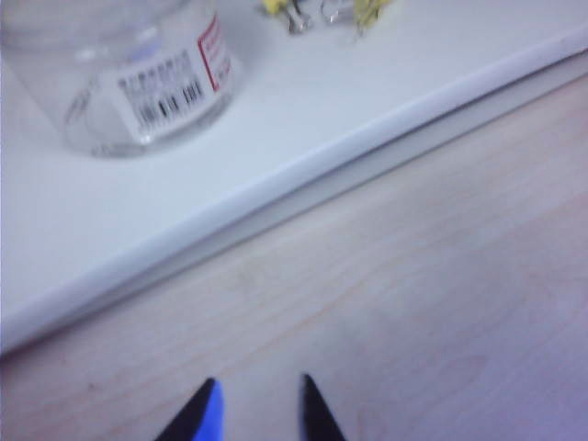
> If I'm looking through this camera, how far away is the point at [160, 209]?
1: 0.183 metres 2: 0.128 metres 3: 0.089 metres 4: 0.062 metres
1: 0.183 metres
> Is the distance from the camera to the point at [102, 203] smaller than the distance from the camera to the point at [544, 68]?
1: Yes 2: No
1: Yes
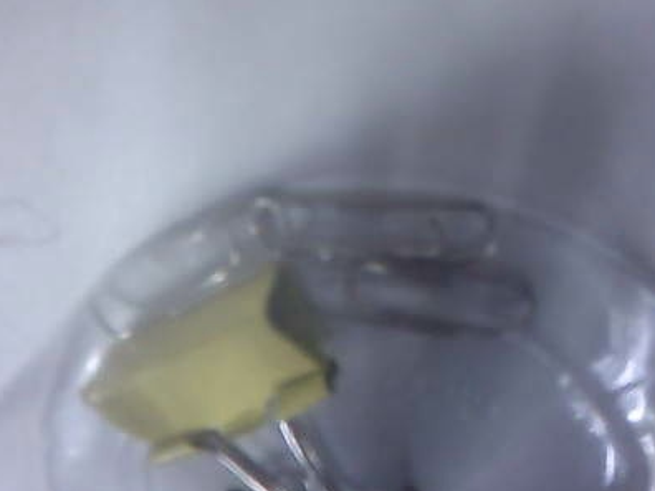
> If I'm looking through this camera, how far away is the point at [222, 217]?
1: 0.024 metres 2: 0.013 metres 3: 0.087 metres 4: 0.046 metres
3: 0.087 metres
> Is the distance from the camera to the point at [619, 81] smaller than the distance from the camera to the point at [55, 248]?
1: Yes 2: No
1: Yes
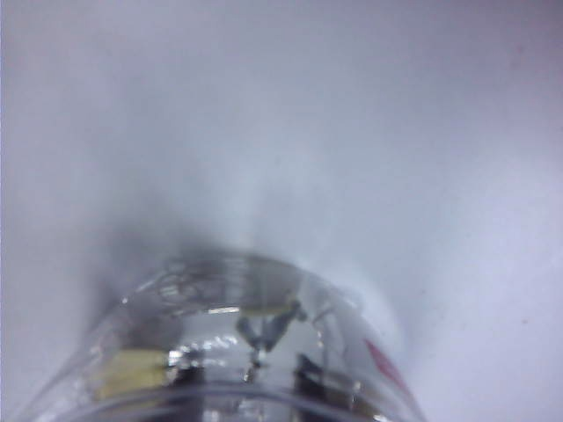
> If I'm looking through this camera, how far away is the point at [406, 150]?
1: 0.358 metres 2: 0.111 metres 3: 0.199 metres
2: 0.111 metres
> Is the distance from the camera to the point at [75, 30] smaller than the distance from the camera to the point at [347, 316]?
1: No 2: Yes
2: Yes
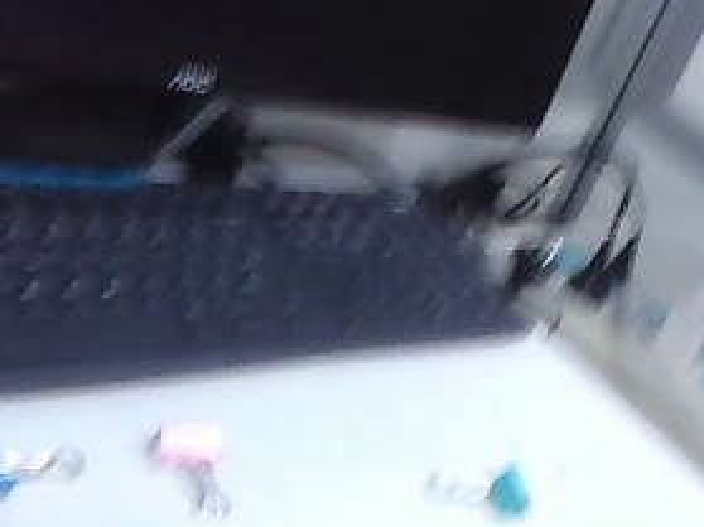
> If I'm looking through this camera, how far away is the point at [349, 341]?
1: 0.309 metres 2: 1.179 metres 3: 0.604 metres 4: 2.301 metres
3: 0.604 metres
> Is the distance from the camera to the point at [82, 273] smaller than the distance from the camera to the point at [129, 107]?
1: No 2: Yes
2: Yes
